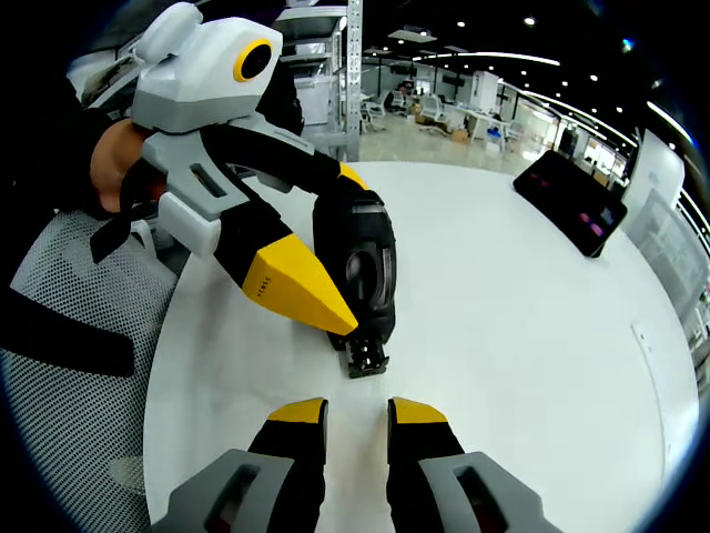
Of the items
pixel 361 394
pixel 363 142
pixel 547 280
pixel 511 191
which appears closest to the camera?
pixel 361 394

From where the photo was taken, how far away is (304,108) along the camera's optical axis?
88.2 centimetres

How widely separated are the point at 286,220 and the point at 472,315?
0.786ft

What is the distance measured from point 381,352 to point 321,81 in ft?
3.932

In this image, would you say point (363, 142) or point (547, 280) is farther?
point (363, 142)

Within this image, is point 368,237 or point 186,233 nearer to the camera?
point 186,233

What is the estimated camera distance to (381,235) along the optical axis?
4.64 inches

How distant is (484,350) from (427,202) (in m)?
0.217

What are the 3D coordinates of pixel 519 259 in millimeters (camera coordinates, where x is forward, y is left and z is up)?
(230, -192, 27)

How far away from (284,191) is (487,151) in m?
4.034

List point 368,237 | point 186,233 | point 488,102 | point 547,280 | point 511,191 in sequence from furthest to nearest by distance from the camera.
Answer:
point 488,102 → point 511,191 → point 547,280 → point 368,237 → point 186,233

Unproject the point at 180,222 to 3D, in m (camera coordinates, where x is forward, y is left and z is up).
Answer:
(0.074, 0.073, 0.025)

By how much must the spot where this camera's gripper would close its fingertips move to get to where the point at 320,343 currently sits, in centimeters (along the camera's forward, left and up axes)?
(4.1, 3.2, 1.7)

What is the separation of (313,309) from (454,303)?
0.456ft

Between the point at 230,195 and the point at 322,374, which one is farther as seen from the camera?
the point at 322,374

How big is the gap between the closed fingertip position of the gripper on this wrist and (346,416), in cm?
2.6

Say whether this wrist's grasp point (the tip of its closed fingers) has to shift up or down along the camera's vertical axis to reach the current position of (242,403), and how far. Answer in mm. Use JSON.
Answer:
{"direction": "down", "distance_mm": 21}

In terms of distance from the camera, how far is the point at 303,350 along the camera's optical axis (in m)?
0.163

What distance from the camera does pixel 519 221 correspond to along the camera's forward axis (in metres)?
0.285

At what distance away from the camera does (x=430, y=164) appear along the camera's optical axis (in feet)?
1.361

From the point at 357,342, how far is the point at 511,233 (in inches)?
10.21

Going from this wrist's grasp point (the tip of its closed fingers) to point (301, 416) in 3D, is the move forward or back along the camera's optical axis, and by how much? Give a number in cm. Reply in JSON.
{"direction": "back", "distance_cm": 4.2}

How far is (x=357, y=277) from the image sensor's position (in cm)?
12.3

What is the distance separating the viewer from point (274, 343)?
0.166m

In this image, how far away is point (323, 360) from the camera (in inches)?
6.22

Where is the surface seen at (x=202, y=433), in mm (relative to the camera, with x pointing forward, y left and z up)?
(112, 108, -105)

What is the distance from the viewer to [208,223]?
3.04 inches
